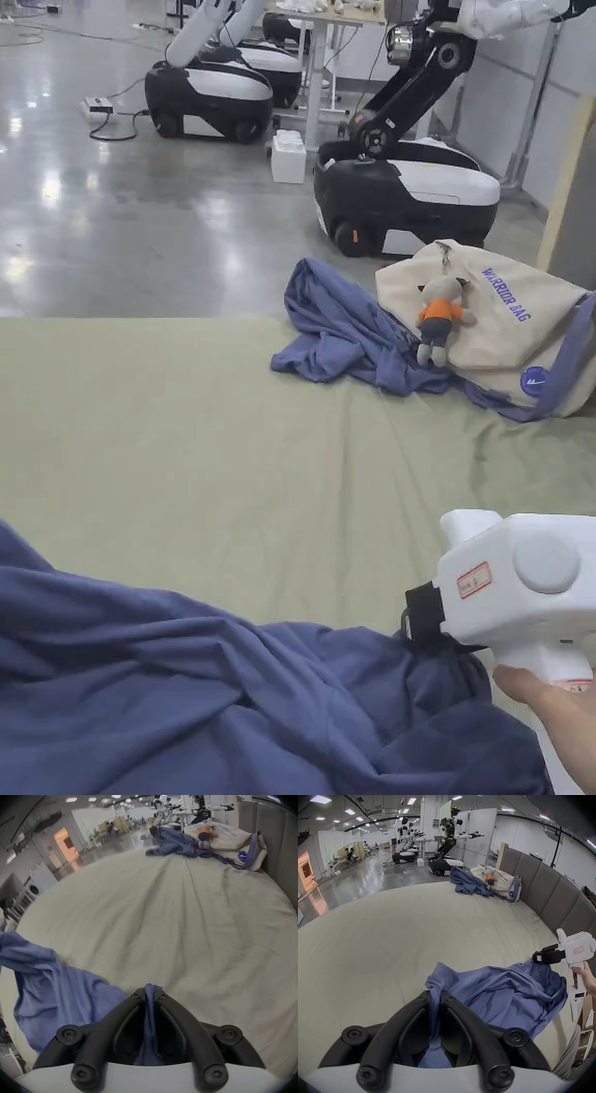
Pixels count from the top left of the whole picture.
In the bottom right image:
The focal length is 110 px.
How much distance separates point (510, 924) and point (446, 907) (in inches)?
12.08

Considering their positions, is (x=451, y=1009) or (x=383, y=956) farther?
(x=383, y=956)

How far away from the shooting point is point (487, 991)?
235 mm

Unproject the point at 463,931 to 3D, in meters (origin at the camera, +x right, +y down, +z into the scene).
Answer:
(0.059, -0.046, 0.387)

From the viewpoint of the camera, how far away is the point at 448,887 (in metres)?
0.609

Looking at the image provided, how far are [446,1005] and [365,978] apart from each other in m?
0.270

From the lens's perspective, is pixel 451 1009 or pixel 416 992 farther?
pixel 416 992

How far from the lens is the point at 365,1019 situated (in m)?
0.168

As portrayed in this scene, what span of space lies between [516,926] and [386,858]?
529.8 cm

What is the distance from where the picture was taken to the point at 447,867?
1.808 metres

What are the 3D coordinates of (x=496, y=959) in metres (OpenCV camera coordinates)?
(0.160, 0.047, 0.330)

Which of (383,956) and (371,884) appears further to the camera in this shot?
(371,884)

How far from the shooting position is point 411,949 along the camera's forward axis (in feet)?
1.016

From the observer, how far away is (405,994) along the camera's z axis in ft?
0.755

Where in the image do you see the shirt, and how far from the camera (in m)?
(502,992), 0.238 m

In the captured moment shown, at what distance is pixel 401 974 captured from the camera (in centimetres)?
25.9

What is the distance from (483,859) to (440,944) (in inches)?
103.22

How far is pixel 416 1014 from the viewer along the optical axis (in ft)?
0.221
